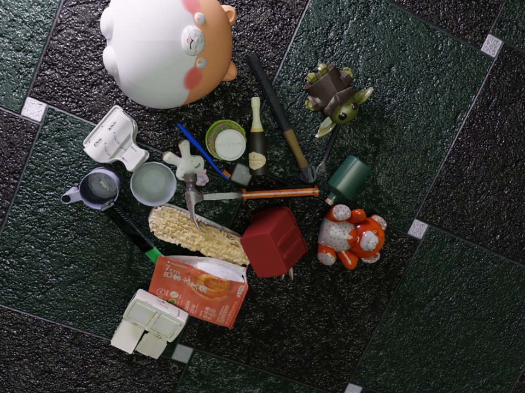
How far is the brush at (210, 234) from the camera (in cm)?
122.6
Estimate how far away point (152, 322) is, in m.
1.22
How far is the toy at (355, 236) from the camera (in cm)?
126.9
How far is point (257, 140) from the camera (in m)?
1.18
